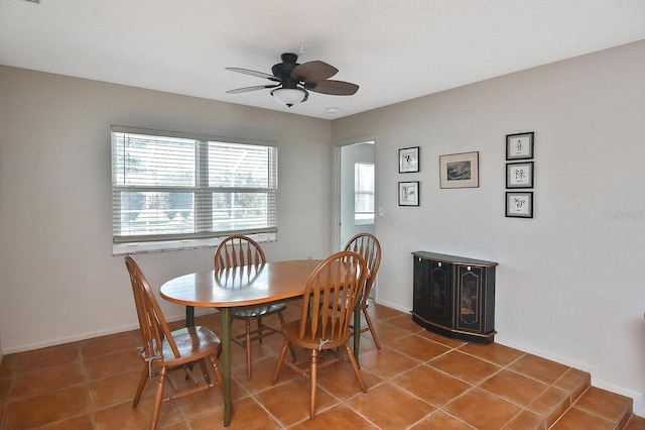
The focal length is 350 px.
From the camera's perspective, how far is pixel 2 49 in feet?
8.52

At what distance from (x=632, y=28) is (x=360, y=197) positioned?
150 inches

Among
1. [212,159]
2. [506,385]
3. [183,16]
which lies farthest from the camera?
[212,159]

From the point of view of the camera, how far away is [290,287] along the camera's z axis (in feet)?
7.82

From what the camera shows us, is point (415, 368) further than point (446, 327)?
No

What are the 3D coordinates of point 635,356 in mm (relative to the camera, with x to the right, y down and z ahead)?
(2204, 997, 2490)

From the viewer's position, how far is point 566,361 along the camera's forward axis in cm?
281

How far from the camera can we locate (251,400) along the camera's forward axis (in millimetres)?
2314

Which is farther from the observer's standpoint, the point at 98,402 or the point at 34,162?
the point at 34,162

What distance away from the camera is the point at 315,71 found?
2.23 meters

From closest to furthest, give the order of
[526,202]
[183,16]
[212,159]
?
[183,16], [526,202], [212,159]

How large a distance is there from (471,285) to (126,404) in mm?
2821

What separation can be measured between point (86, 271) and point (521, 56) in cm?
416

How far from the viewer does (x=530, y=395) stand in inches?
94.0

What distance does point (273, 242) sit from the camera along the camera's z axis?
4.48m

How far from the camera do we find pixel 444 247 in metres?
3.67

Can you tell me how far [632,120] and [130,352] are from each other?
4.27m

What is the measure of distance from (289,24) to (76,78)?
225 cm

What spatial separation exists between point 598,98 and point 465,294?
1854 mm

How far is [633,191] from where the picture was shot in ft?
8.15

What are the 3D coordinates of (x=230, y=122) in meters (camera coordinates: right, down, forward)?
(-1.07, -1.07, 4.11)

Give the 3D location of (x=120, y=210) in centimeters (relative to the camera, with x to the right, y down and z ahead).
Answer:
(-195, -4, 341)
